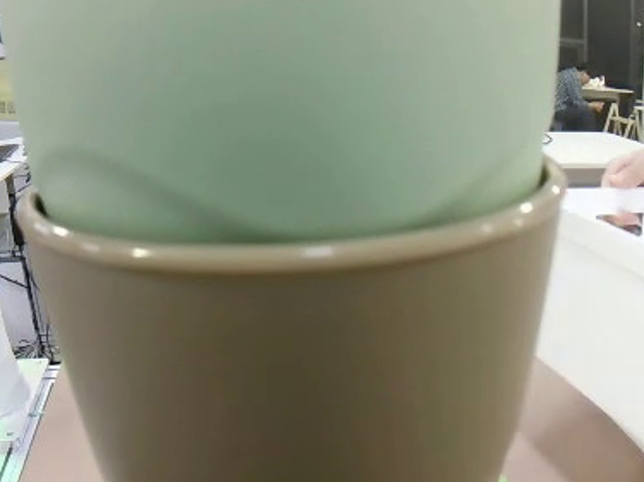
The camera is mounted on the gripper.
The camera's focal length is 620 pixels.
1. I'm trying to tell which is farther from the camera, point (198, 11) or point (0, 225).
Point (0, 225).
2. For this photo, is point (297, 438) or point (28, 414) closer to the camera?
Point (297, 438).
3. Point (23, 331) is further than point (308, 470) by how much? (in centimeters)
About 232.2 centimeters.
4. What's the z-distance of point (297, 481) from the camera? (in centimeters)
About 7.1 centimeters.
